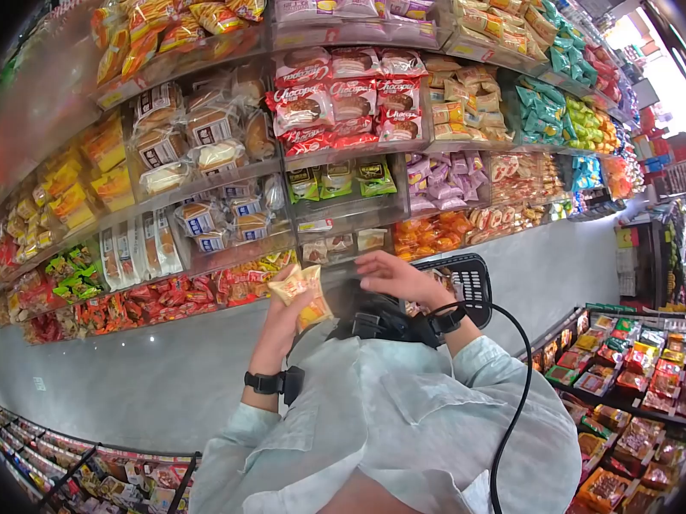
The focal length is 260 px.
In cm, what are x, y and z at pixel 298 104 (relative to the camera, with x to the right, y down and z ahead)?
(-7.4, -24.7, 37.1)

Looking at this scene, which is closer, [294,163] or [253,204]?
[294,163]

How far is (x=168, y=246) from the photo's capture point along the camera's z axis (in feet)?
1.846

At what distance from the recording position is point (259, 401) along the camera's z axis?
38.1 cm

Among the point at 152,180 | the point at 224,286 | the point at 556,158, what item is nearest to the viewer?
the point at 152,180

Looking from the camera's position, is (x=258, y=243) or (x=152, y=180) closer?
(x=152, y=180)

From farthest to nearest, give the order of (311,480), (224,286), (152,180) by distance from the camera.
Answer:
(224,286)
(152,180)
(311,480)

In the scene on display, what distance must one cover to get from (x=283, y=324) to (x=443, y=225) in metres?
0.691

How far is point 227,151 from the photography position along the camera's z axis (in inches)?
15.58

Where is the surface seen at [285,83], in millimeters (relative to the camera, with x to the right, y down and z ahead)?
(-98, -288, 362)

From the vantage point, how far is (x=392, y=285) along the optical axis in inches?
17.66

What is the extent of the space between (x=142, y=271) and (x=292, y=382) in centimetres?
52.9

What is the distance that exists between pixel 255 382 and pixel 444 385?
30.0 centimetres

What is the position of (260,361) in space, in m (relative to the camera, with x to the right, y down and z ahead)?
(-0.140, 0.175, 0.403)

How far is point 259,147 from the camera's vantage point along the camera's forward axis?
45.2cm

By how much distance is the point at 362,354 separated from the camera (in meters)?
0.397

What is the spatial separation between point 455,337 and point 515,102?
2.042ft

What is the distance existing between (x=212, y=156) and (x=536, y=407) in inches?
24.09

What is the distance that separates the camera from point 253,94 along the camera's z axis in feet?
1.302

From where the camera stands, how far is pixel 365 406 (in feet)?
0.896

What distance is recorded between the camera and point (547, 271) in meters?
1.795

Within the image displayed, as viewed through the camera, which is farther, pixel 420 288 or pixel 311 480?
pixel 420 288

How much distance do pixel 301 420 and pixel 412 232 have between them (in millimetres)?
662
